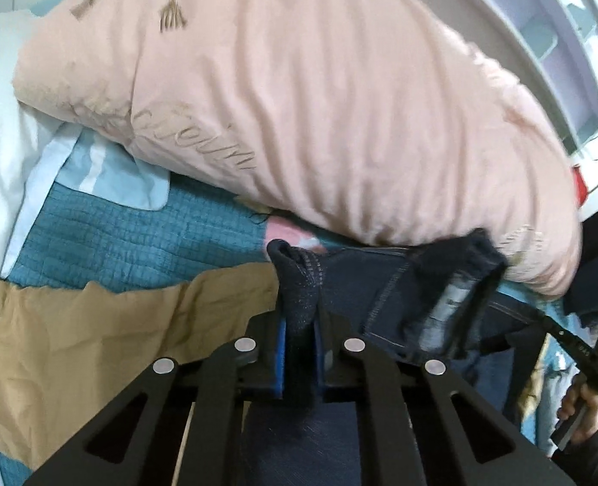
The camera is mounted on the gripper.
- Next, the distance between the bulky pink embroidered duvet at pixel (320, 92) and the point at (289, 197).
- The real-world distance between the bulky pink embroidered duvet at pixel (320, 92) and the point at (289, 197) is approximately 7.9 centimetres.
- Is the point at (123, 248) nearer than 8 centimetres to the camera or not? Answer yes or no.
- No
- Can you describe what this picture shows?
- A black two-jawed gripper is over a dark denim garment on a blue quilted cover, with tan fabric to the left, a big puffy pink item with embroidery behind, and a hand holding a dark tool at the right edge.
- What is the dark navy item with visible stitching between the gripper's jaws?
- A denim garment
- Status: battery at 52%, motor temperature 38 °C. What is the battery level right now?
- 52%
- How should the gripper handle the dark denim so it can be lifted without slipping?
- Pinch a thick fold of the fabric firmly and lift it slowly so it doesn't slip out.
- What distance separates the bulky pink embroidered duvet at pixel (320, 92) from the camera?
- The camera is separated from the bulky pink embroidered duvet at pixel (320, 92) by 13.9 centimetres.
